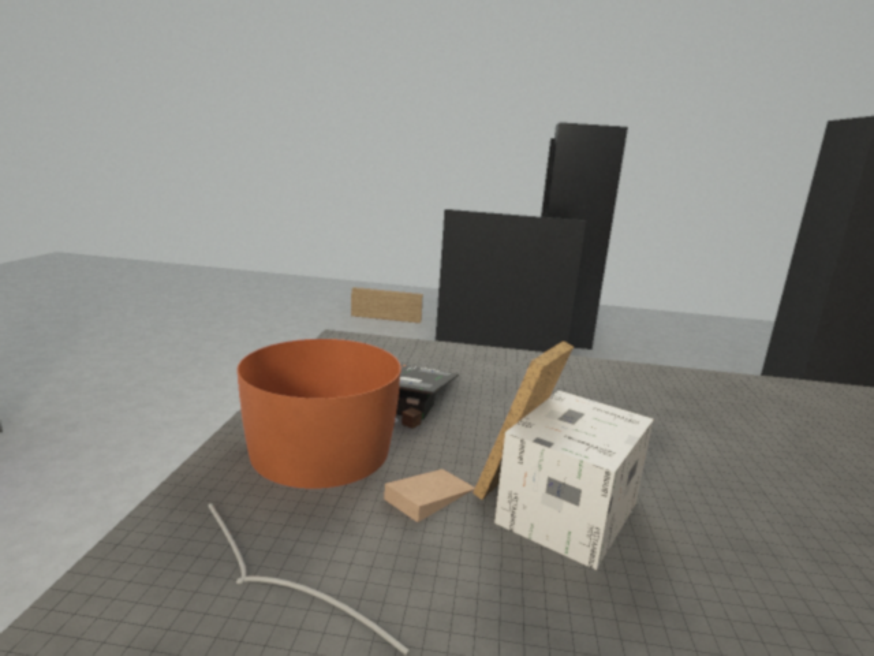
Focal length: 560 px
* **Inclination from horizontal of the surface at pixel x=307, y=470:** 83°
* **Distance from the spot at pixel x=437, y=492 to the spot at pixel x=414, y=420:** 16.1 cm
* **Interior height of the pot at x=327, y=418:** 10.4 cm
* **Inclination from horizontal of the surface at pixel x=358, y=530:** 0°
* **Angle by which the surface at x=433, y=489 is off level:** 12°
